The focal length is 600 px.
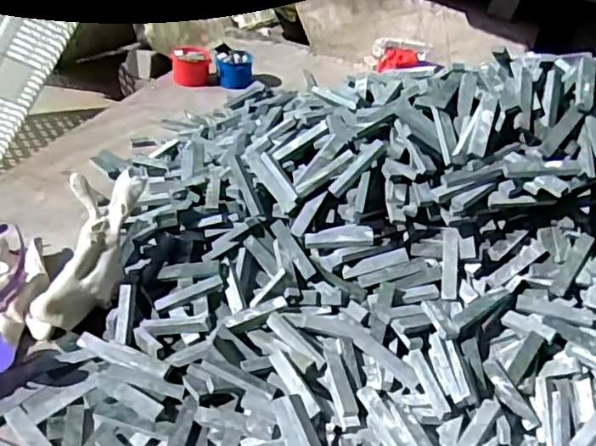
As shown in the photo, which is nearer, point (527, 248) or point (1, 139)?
point (527, 248)

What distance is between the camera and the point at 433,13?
1.024 metres

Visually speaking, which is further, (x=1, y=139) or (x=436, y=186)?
(x=1, y=139)

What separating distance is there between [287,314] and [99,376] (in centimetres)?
16.5

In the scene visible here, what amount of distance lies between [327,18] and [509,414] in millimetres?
813

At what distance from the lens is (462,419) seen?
1.529ft

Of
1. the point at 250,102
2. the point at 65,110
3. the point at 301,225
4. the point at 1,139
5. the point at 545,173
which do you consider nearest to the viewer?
the point at 545,173

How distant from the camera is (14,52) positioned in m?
1.165

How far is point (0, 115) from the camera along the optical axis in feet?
4.021

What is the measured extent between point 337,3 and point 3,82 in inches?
26.70

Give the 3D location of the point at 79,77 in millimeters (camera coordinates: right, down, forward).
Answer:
(-622, -414, 1696)

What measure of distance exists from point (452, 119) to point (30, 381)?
0.418 meters

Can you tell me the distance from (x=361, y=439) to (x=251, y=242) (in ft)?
0.667

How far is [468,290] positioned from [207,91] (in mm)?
560

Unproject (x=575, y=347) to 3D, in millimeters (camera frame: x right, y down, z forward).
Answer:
(235, 106, 506)

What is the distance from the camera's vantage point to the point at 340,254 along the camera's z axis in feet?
1.763

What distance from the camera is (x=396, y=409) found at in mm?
472

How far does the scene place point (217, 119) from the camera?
2.797 feet

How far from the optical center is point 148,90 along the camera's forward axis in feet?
3.022

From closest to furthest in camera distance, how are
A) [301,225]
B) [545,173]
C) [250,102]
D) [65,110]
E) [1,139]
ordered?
1. [545,173]
2. [301,225]
3. [250,102]
4. [1,139]
5. [65,110]

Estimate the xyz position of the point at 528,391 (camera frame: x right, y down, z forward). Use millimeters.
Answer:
(195, 142, 504)

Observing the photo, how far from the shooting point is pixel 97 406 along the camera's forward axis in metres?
0.468
